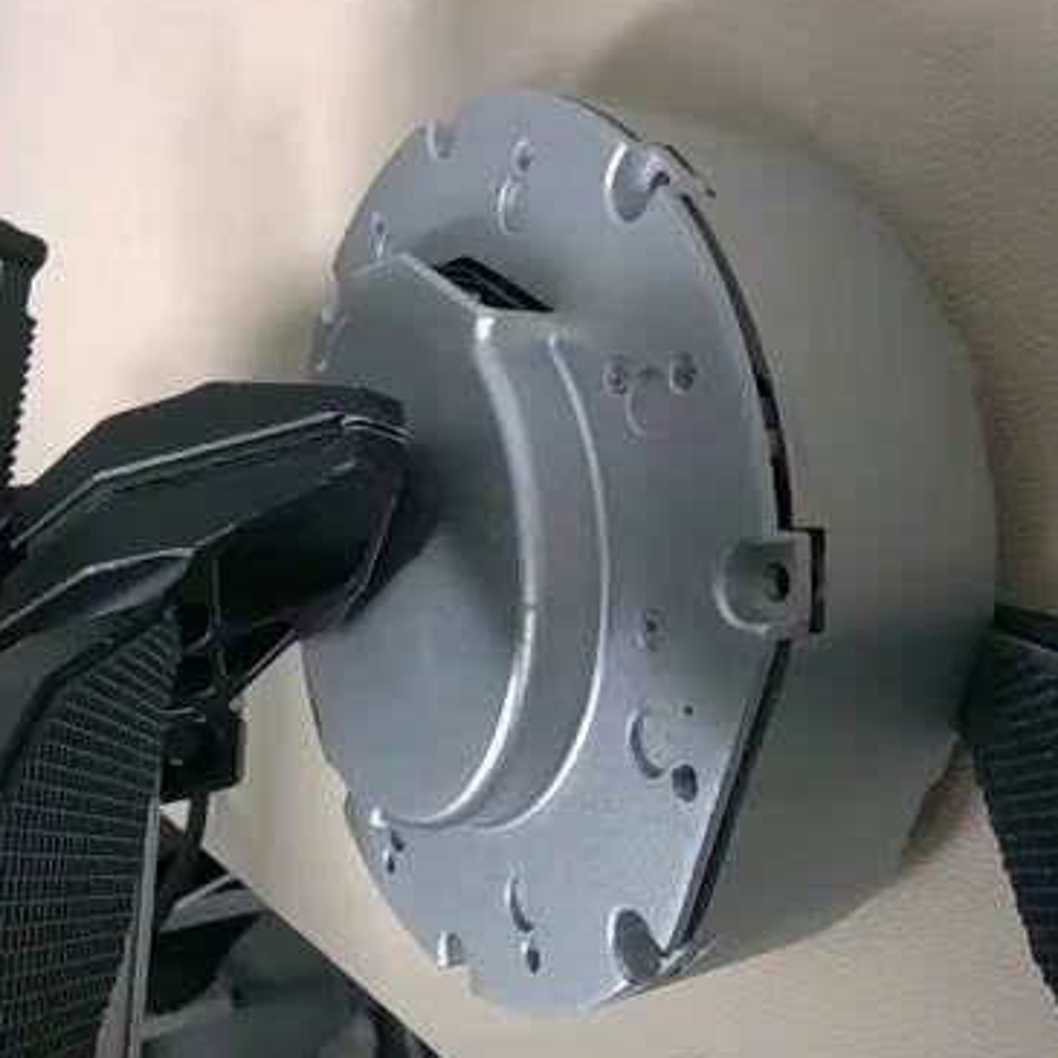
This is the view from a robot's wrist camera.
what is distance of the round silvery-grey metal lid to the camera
0.097m.
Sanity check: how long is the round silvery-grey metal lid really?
0.082m.
